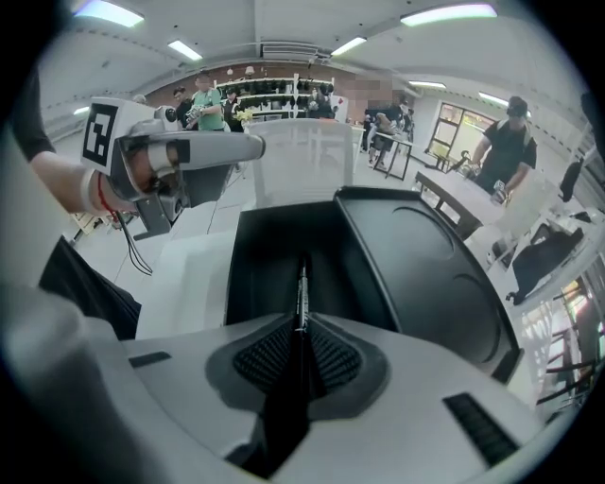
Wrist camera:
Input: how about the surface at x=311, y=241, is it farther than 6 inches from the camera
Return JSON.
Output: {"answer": true}
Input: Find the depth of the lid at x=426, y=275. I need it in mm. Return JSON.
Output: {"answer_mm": 97}
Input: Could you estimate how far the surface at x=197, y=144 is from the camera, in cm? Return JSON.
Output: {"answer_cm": 9.0}
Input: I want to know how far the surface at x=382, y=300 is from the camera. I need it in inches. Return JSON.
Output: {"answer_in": 3.6}
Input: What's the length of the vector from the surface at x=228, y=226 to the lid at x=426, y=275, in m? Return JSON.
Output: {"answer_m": 1.565}
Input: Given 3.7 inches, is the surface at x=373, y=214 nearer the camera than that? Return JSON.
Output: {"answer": false}
